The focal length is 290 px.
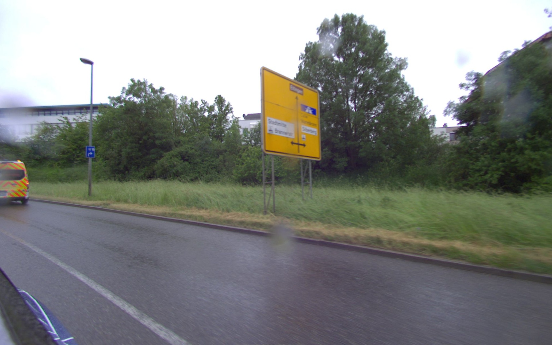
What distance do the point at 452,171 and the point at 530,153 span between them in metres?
5.01

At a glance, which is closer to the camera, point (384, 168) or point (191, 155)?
point (384, 168)

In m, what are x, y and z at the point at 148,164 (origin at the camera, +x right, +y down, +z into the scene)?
(-11.77, -0.71, 27.42)

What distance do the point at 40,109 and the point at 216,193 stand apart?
2523 inches

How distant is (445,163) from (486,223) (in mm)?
16942

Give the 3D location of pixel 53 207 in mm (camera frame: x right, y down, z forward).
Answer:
(-10789, 1715, 14144)

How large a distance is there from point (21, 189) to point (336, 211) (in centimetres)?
1612

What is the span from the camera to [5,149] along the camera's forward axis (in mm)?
39460

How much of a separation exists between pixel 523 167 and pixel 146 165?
28.2m

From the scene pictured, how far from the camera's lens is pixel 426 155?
24259mm

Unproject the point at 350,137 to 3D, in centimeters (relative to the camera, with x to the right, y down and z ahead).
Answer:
(615, -259, 2249)

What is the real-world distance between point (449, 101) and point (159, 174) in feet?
75.8

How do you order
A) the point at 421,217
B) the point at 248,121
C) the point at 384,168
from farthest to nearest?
the point at 248,121 > the point at 384,168 > the point at 421,217

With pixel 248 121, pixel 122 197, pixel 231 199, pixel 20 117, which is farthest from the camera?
pixel 20 117

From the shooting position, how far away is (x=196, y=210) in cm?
1015

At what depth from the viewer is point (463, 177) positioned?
1865 cm

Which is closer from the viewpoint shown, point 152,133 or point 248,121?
point 152,133

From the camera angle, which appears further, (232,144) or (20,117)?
(20,117)

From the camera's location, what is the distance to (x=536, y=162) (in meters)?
13.1

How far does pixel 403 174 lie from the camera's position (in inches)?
877

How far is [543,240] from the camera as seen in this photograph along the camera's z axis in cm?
485

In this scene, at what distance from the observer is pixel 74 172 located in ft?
112

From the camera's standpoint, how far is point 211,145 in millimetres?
33015
